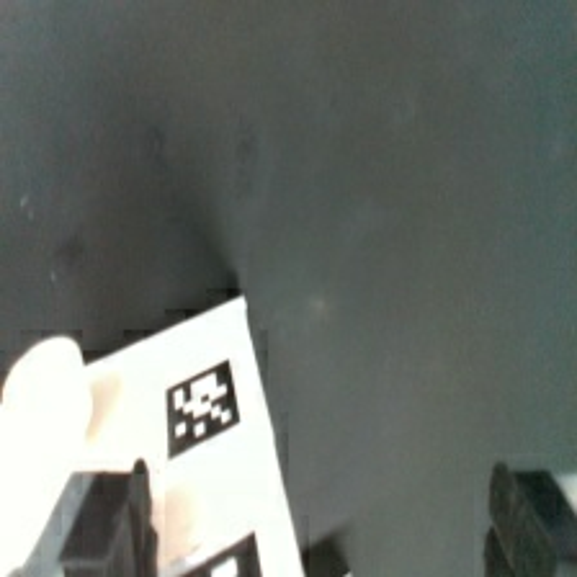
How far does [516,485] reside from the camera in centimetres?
8.0

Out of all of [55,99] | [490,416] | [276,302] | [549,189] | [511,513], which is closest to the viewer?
[511,513]

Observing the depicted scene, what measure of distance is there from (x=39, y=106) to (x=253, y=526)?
0.092 metres

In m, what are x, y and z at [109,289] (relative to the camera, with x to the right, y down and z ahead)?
(-0.061, 0.001, 0.137)

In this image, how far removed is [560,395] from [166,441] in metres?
0.207

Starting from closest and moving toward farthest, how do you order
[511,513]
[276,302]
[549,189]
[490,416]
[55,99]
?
[511,513], [55,99], [276,302], [549,189], [490,416]

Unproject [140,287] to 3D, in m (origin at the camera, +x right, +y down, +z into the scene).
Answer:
(-0.052, 0.001, 0.139)

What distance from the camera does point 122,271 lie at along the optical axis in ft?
0.447

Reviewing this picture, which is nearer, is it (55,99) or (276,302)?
(55,99)

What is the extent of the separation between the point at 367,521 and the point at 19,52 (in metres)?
0.173

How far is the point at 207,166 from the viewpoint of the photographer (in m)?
0.137

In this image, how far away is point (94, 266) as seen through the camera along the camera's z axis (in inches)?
5.25

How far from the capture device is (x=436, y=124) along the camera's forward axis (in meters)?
0.160

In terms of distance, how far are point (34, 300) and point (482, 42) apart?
16.7 centimetres

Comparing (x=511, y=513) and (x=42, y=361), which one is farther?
(x=42, y=361)

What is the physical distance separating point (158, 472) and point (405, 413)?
0.379ft

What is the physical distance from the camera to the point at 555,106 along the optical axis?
17.5 centimetres

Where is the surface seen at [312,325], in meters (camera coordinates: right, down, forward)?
(0.008, 0.009, 0.163)

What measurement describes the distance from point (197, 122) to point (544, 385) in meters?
0.192

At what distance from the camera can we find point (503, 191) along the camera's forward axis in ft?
0.580

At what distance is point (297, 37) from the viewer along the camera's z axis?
136 mm

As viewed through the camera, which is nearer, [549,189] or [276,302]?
[276,302]

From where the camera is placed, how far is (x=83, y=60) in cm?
12.0
